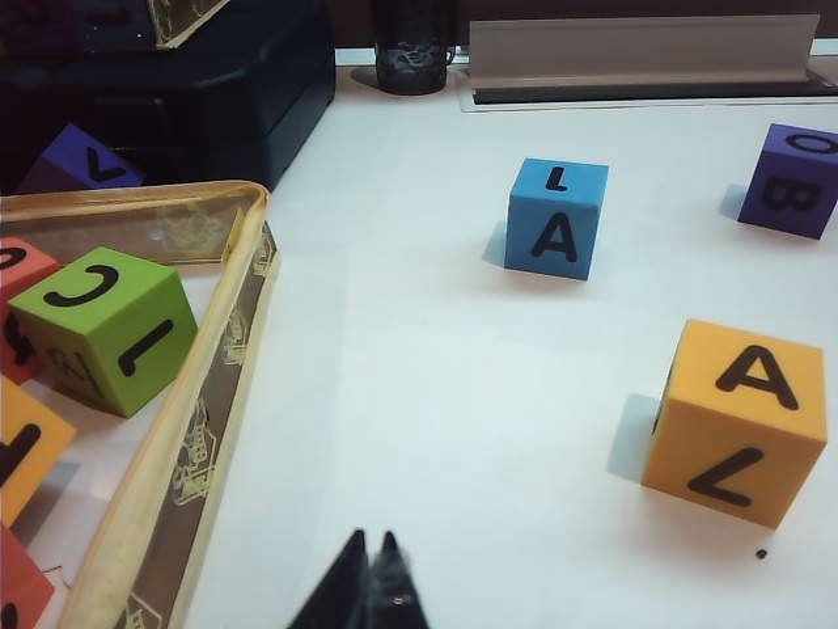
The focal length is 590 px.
the green block at (109, 321) est. width: 7 cm
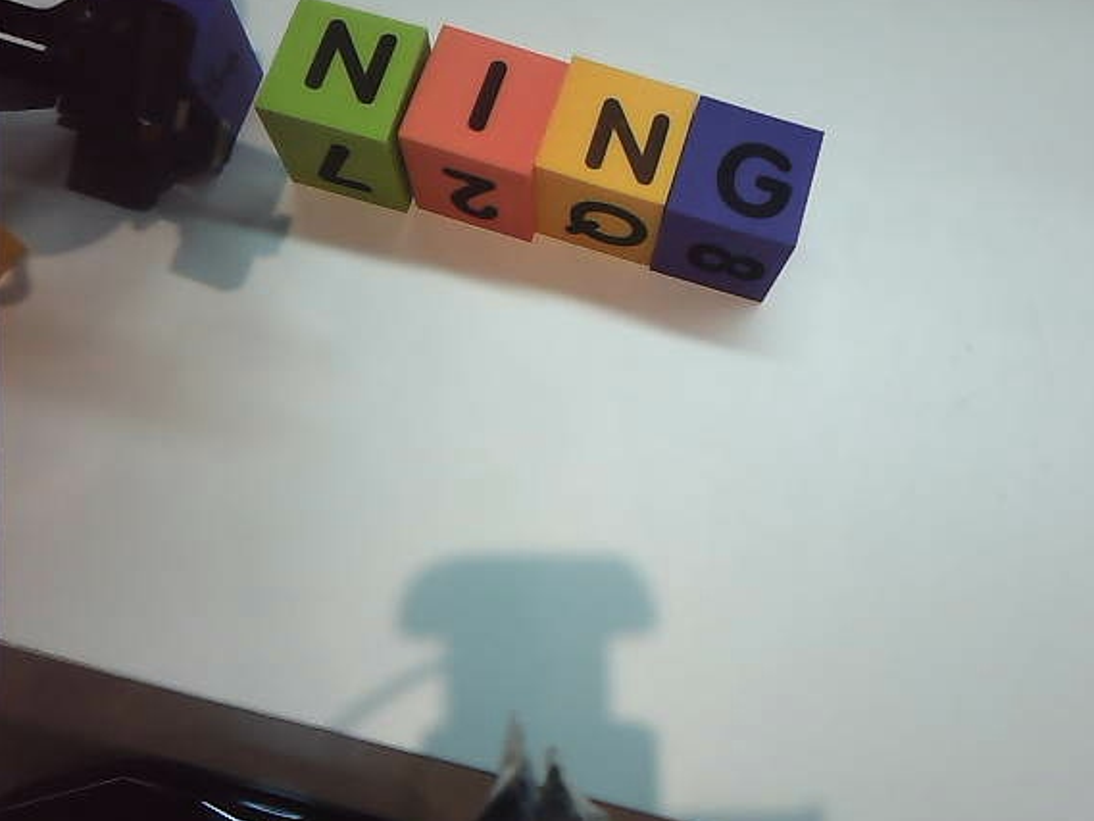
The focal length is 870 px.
the red-orange cube at (473, 129) est. width: 5 cm
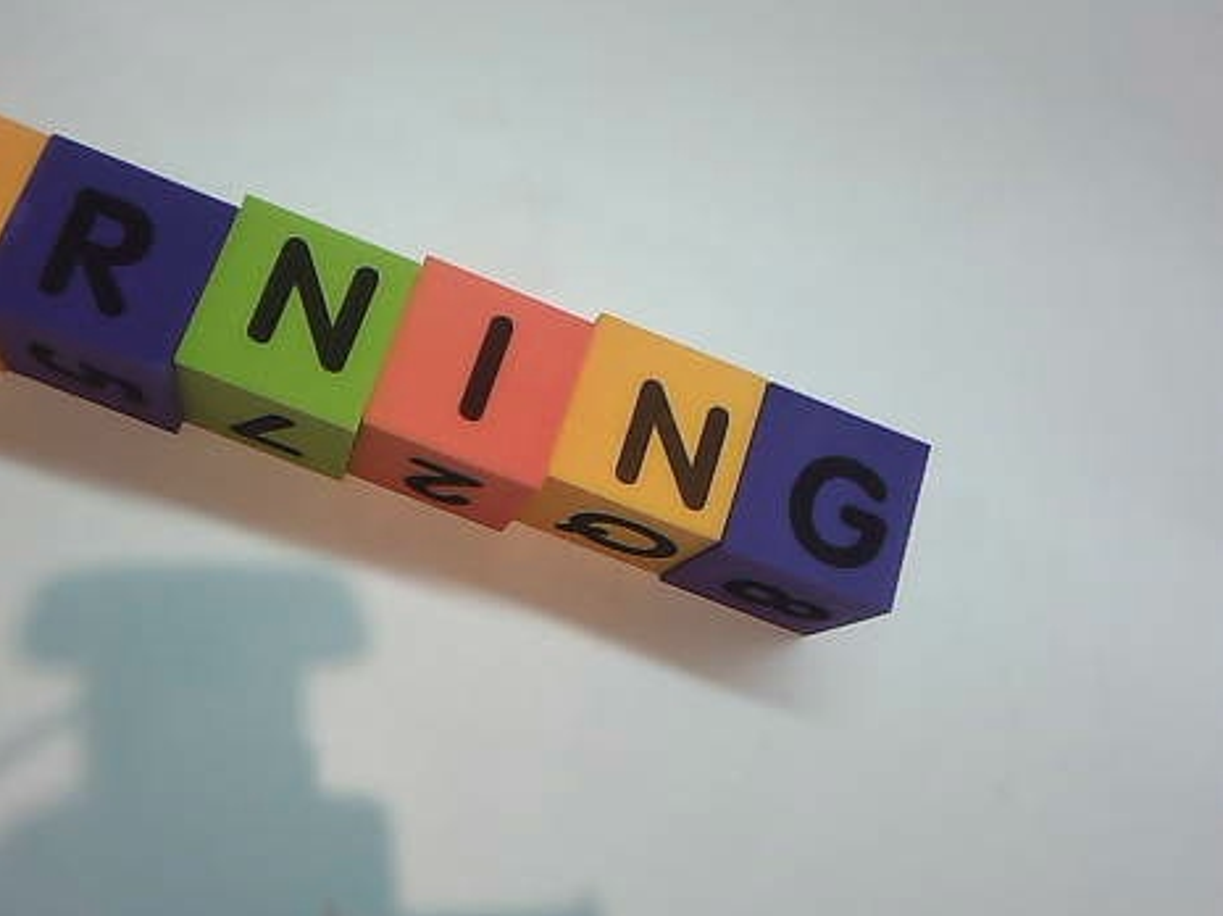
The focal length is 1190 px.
the green cube at (303, 304) est. width: 5 cm
